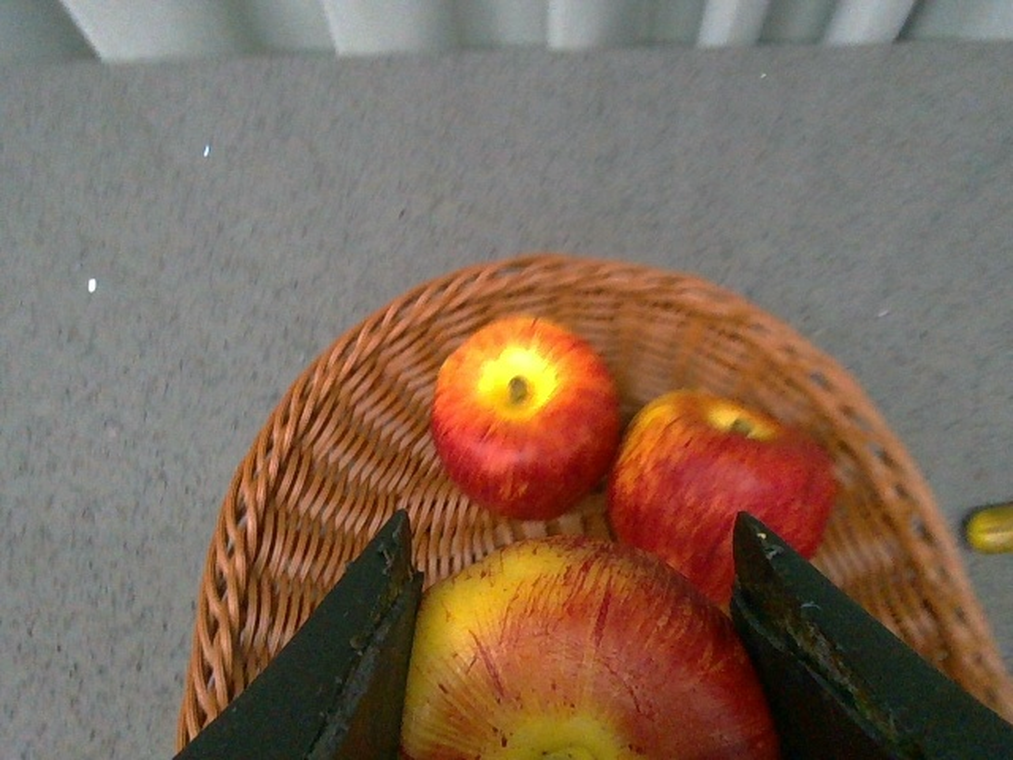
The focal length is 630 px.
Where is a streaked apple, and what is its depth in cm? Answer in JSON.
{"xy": [701, 459], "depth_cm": 18.8}
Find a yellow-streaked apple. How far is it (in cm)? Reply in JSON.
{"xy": [526, 426], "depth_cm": 20.5}
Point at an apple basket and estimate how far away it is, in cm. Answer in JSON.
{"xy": [342, 455], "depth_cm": 24.5}
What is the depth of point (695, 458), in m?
0.188
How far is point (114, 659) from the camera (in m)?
0.254
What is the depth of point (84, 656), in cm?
25.5
